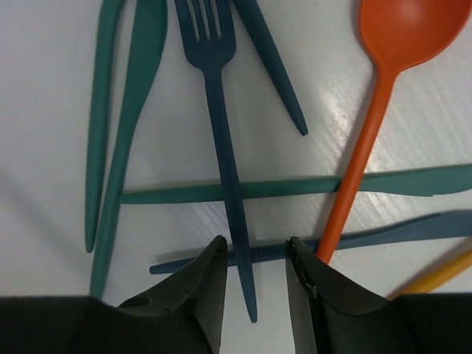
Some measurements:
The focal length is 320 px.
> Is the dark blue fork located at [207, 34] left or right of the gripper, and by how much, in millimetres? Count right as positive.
-20
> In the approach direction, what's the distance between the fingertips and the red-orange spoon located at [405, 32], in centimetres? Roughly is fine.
5
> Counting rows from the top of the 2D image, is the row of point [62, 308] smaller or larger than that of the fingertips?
Larger.
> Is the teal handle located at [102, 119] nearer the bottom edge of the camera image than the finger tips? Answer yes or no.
No.
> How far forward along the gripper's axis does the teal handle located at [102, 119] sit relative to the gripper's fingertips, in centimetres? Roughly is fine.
5
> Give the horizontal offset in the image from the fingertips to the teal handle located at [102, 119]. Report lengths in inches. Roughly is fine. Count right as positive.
-3
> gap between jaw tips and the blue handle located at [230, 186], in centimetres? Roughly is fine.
3
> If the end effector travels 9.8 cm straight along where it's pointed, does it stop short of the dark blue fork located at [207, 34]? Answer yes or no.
No.
